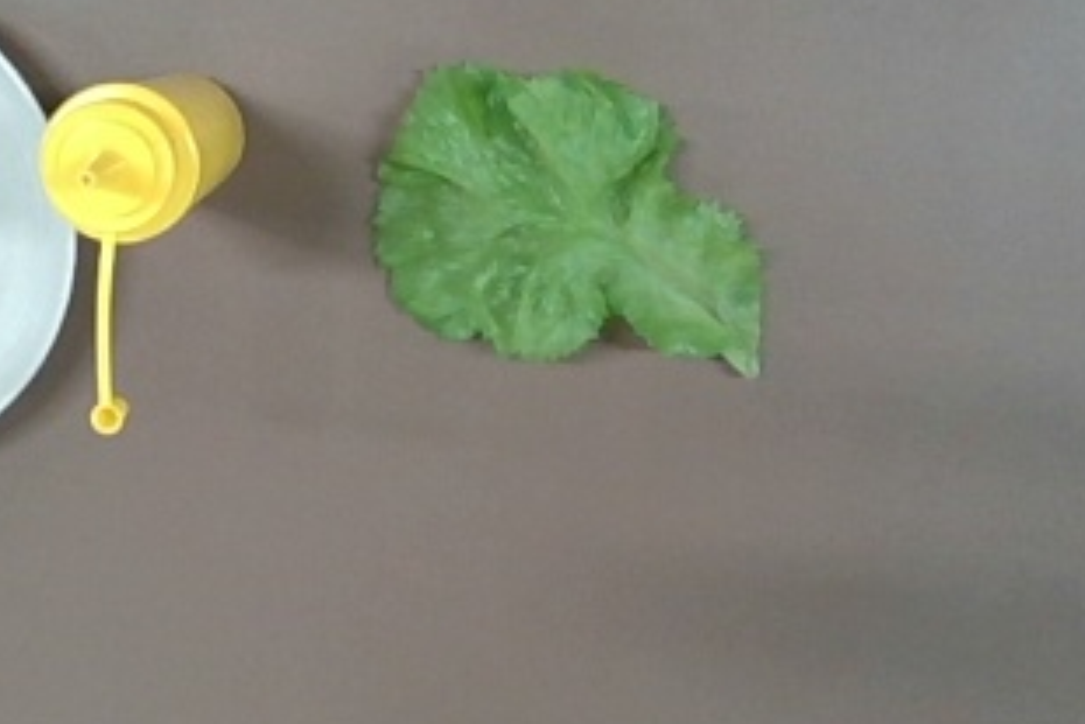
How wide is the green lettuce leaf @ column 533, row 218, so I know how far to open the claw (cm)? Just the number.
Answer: 14.2
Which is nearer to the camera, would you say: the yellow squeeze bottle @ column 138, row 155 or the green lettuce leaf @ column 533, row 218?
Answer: yellow squeeze bottle
